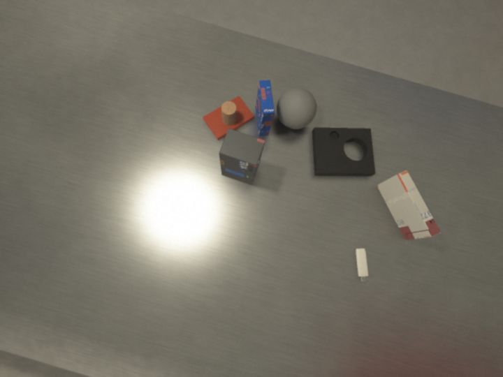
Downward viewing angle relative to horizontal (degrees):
76
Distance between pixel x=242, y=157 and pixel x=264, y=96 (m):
0.10
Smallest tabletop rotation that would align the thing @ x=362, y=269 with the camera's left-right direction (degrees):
88
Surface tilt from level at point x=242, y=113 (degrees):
0
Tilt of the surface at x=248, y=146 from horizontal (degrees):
0
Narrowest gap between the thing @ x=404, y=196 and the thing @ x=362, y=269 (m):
0.07
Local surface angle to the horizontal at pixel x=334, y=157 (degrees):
0
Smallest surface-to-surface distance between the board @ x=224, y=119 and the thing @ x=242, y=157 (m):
0.03
